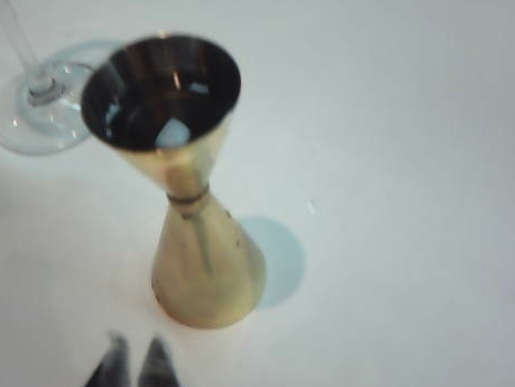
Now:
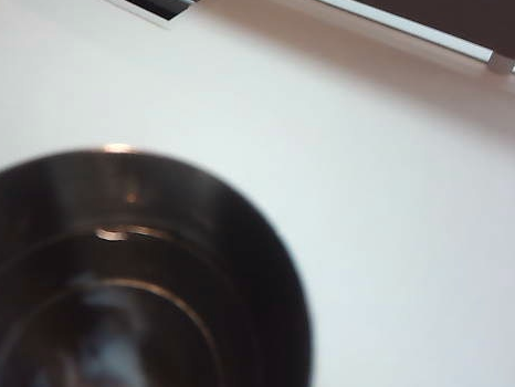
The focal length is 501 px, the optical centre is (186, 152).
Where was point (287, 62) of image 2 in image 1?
out of view
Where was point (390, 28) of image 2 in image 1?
out of view
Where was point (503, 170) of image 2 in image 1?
out of view
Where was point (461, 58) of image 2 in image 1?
out of view
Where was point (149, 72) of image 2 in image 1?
out of view
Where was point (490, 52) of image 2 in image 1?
out of view
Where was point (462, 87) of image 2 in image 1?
out of view
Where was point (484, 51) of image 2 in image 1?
out of view
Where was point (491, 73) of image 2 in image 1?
out of view
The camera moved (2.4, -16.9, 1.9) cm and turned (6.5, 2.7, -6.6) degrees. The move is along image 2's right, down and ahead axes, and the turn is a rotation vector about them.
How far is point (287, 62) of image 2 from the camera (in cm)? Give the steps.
Match in image 1: out of view, so can't triangulate
Depth by eye: about 52.3 cm
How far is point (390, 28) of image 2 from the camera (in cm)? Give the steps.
Match in image 1: out of view, so can't triangulate
Depth by eye: about 56.1 cm
